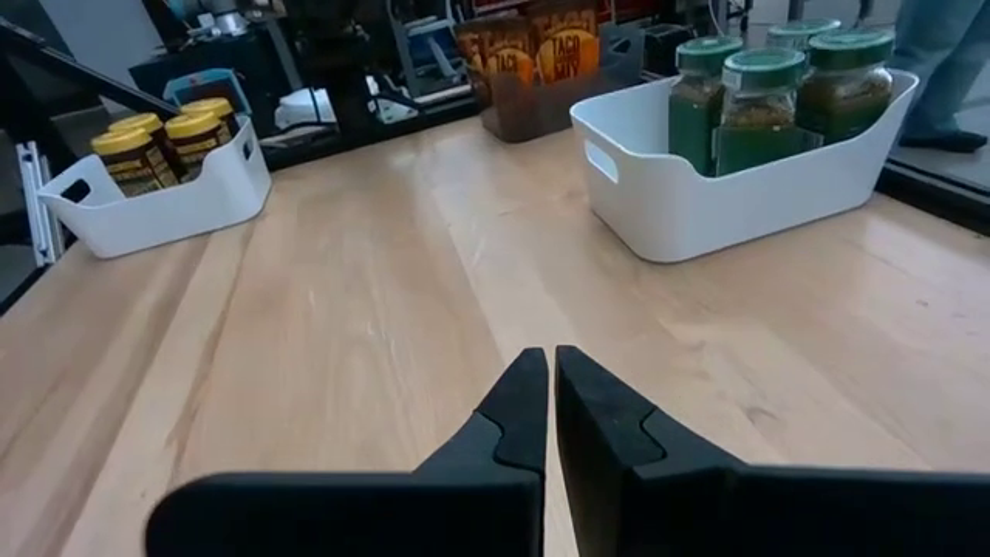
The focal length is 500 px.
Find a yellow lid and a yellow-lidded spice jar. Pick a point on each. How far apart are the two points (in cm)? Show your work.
Yellow lid: pixel (187, 124), depth ≈ 48.9 cm
Yellow-lidded spice jar: pixel (129, 152), depth ≈ 48.7 cm
Gap across the image ≈ 6.3 cm
Depth gap = 48.9 − 48.7 = 0.2 cm
Straight-line distance = √(gap across the image² + depth gap²) = √(6.3² + 0.2²) = 6.3 cm
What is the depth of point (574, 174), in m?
0.48
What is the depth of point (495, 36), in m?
0.57
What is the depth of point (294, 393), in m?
0.30
